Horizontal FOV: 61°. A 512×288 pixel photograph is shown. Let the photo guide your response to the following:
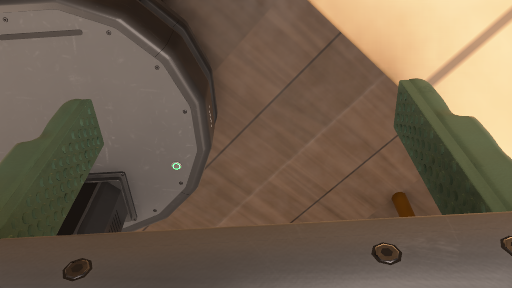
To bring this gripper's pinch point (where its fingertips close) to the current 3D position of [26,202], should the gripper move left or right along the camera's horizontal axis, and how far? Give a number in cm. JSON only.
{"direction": "left", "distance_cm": 5.5}

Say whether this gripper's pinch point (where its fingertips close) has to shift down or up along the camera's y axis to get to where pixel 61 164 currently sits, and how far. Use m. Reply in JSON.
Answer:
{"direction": "down", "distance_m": 0.018}

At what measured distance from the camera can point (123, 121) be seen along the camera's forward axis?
848 millimetres

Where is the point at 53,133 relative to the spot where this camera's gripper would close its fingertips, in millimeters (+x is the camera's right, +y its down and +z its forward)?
(-60, 8, -26)

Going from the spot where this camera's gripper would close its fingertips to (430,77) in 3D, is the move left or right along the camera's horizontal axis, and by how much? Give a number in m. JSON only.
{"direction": "right", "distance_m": 0.075}

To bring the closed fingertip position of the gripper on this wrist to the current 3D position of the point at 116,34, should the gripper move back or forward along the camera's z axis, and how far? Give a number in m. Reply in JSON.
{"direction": "forward", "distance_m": 0.594}

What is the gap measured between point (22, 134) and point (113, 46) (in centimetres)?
27.6

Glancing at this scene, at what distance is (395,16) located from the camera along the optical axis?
0.164m

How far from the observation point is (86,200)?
85.2cm

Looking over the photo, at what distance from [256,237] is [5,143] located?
941mm

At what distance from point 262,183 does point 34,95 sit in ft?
2.102

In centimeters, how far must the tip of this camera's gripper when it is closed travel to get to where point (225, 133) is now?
99.5

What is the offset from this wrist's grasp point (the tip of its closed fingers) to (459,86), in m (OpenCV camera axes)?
(0.087, -0.012, 0.016)

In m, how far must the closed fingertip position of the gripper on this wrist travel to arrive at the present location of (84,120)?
0.057

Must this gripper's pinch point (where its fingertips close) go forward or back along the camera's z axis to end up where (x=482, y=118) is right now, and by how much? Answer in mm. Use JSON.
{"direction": "forward", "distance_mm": 24}

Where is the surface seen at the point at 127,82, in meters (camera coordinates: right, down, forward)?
(-0.236, -0.113, 0.805)

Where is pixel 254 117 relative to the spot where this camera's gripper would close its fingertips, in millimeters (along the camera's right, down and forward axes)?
(0, -57, 967)

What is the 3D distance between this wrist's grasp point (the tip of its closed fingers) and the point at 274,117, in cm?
97.1

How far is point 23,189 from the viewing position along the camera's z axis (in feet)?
0.374

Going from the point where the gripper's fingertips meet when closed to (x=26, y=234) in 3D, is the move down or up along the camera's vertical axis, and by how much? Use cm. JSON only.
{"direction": "down", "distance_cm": 3.5}
